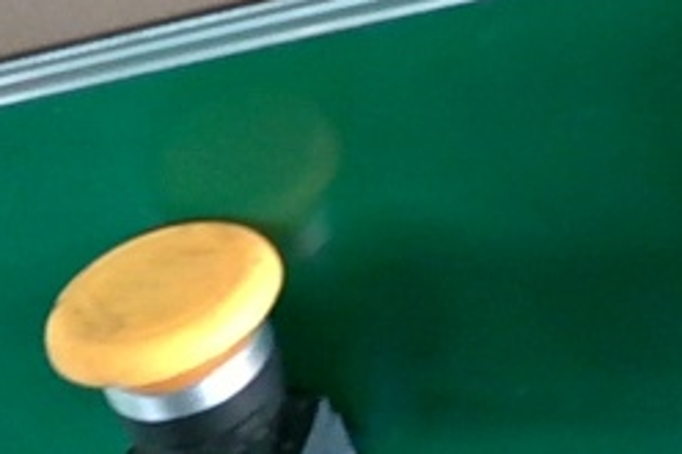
Prompt: Is the breadth of the yellow-capped button smaller than 20 millimeters? True or false?
Response: False.

Prompt: What distance is the yellow-capped button from the camera at?
Response: In camera coordinates, the yellow-capped button has a depth of 172 millimeters.

